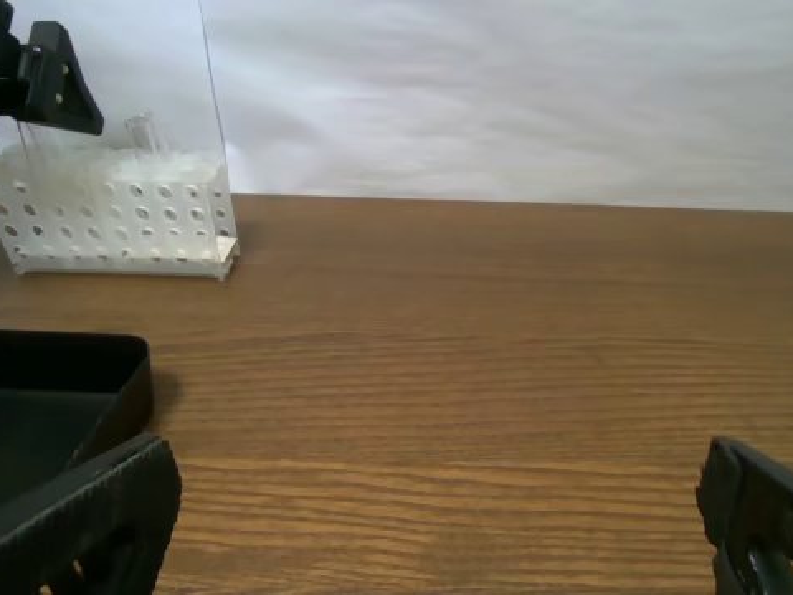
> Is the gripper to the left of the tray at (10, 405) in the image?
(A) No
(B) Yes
A
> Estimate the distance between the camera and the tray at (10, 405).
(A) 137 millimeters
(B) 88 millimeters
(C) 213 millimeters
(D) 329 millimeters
D
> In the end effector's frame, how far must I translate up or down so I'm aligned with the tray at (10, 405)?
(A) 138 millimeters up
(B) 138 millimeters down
B
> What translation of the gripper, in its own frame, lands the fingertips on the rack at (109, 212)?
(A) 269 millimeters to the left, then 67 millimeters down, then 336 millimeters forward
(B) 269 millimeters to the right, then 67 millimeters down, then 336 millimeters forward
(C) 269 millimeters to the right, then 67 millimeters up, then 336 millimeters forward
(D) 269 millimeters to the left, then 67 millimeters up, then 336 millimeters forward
A
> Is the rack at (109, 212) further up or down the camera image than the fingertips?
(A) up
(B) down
A
